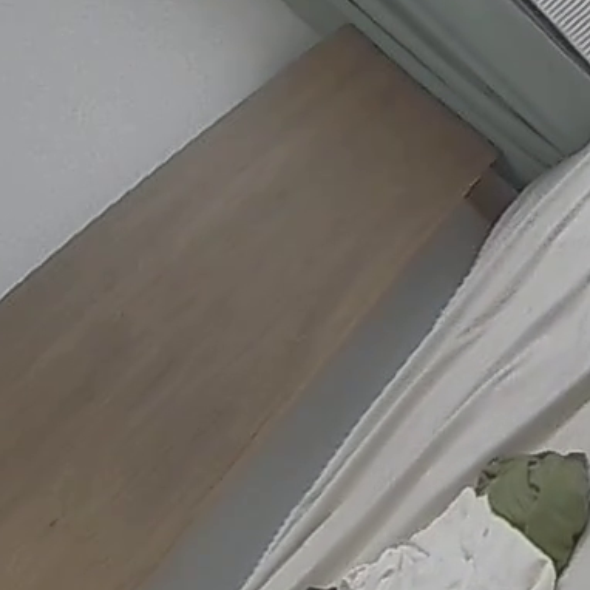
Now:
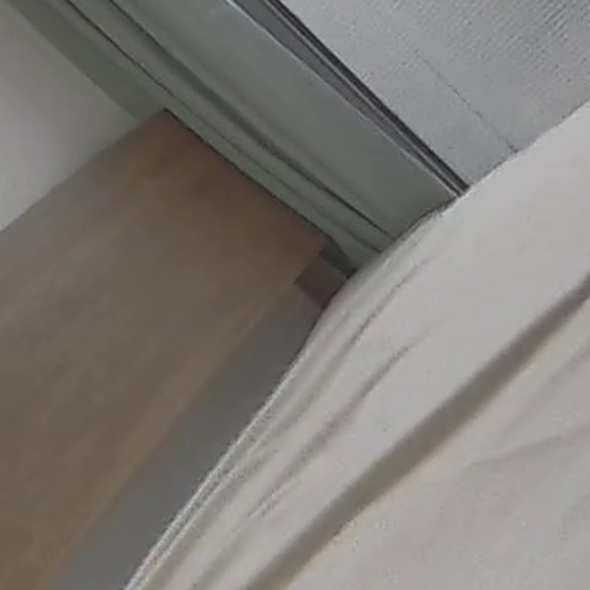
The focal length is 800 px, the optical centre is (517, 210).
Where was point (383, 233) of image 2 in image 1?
[556, 149]
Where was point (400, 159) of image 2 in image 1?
[578, 78]
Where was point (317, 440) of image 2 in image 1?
[543, 320]
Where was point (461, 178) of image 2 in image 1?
out of view
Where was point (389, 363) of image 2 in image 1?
out of view
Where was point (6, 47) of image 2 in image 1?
out of view
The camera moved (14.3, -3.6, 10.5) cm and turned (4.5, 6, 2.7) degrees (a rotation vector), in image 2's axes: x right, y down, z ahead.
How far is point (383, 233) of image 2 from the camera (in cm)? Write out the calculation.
Match in image 1: (556, 149)
Lens distortion: small
With the camera's turn undone = (556, 149) rotated by (-4.5, -6, -2.7) degrees = (471, 212)
Shift in x = 471 − 383 = 88 px
Pixels from centre = 471 − 517 = -46 px
Depth = (focal length × move right − pixels from centre × move ahead) / shift = (800 × 14.3 − (-46) × 10.5) / 88 = (11440 − (-483)) / 88 = 11923 / 88 = 135.5 cm
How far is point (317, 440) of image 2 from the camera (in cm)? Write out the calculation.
Match in image 1: (543, 320)
Lens distortion: too large to triangulate
Estimated depth ≈ 76.7 cm
